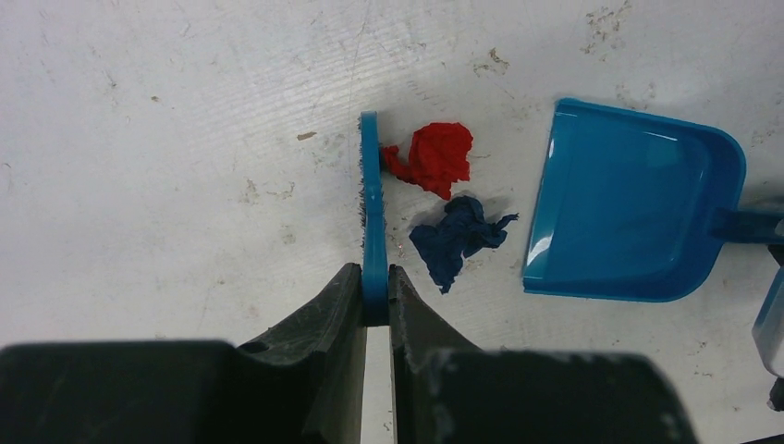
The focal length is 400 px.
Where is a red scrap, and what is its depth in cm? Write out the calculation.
Pixel: (436, 166)
Edge pixels: (403, 180), (470, 145)
Span in the image = sqrt((470 - 403)^2 + (180 - 145)^2) = 76 px
Actual span ≈ 4.8 cm
Depth = focal length * actual span / span in the image = 400 * 4.8 / 76 = 25.3 cm
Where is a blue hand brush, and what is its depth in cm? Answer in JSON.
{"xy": [373, 240], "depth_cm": 15.2}
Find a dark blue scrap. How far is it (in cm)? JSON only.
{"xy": [447, 242], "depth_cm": 26.6}
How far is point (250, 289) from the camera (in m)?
0.292
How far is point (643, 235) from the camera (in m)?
0.273
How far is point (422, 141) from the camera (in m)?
0.248
